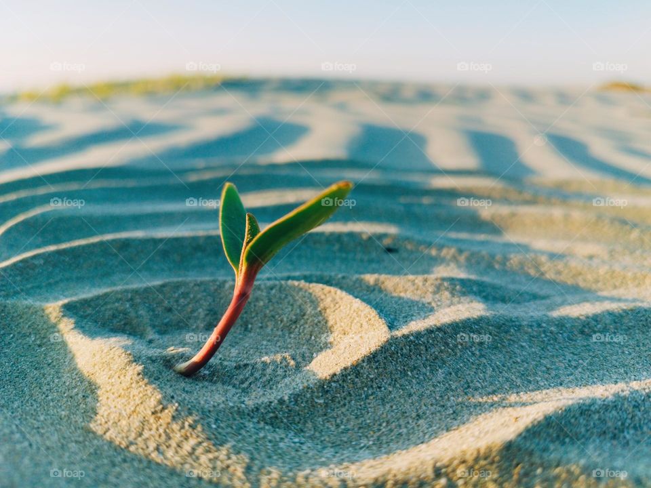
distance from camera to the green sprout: 20.6 centimeters
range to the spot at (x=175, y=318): 27.1 centimeters
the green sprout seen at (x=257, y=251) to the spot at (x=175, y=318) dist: 7.4 centimeters
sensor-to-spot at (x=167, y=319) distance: 27.0 centimeters
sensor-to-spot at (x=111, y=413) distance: 21.0 centimeters
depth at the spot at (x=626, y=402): 21.5 centimeters
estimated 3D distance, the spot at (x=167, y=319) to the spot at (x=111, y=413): 6.2 centimeters
